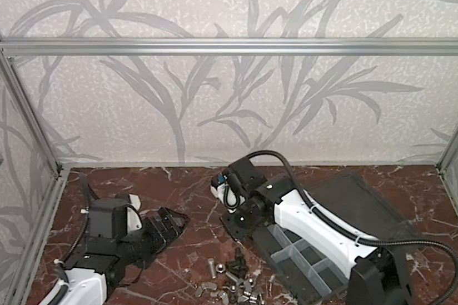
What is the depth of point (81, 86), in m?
1.07
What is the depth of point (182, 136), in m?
1.21
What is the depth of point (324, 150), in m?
1.25
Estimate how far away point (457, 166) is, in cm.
122.0
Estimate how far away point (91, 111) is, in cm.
113.5
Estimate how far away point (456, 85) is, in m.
1.08
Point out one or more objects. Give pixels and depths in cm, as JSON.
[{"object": "aluminium frame crossbar", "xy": [31, 45], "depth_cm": 96.2}, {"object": "pile of screws and nuts", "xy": [233, 286], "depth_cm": 96.9}]
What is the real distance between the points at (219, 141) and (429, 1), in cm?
62.9
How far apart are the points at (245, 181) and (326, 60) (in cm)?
44.5
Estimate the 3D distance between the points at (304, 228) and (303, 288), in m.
0.35
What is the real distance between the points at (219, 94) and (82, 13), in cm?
37.7
